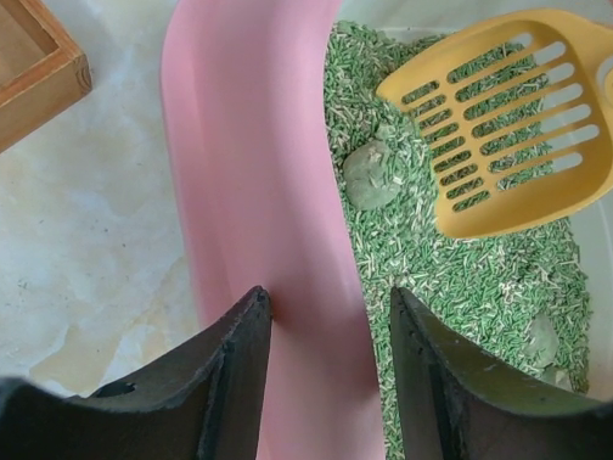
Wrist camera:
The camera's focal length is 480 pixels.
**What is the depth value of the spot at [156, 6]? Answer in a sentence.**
In camera coordinates, the spot at [156, 6] has a depth of 0.255 m.

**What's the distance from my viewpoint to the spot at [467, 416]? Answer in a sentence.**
Relative to the camera, the spot at [467, 416] sits at a depth of 0.065 m.

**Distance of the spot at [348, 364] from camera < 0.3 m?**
yes

